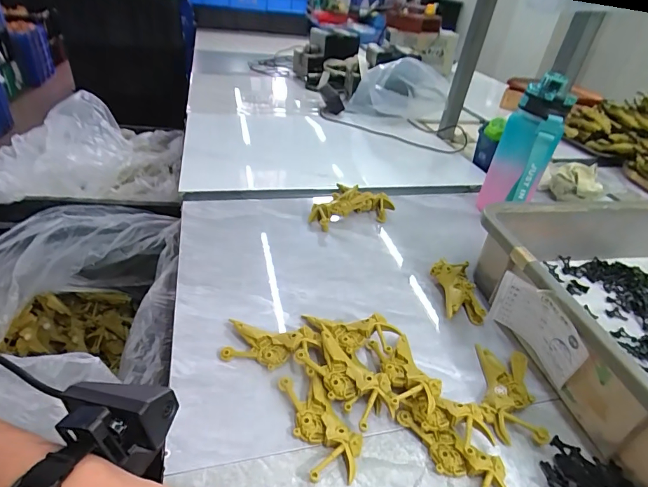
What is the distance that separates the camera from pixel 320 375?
36.1 centimetres

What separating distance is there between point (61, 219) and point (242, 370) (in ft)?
1.697

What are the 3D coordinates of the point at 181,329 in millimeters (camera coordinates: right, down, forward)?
(-147, 88, 404)

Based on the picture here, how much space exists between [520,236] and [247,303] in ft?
1.176

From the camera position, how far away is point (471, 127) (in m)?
1.072

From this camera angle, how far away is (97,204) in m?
0.725

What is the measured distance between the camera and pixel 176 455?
306 millimetres

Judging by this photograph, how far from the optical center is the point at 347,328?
40.2 centimetres

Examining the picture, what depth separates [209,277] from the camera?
0.470 metres

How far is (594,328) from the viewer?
33.0cm

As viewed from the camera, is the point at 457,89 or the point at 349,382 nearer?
the point at 349,382

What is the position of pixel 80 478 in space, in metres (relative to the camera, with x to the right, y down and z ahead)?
(-0.130, 0.125, 0.210)

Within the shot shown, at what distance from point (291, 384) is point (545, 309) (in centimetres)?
25.3

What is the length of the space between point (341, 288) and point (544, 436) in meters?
0.246

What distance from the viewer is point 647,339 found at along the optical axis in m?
0.450

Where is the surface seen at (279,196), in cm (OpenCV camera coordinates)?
(-7.3, -7.7, 64.1)

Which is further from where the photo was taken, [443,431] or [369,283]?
[369,283]

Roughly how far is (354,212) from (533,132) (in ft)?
0.915

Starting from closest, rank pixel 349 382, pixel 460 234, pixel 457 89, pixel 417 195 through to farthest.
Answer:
pixel 349 382 < pixel 460 234 < pixel 417 195 < pixel 457 89

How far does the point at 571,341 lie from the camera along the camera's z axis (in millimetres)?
352

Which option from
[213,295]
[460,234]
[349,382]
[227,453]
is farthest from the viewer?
[460,234]

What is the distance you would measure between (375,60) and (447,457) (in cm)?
103.5

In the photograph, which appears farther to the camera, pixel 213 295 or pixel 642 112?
pixel 642 112
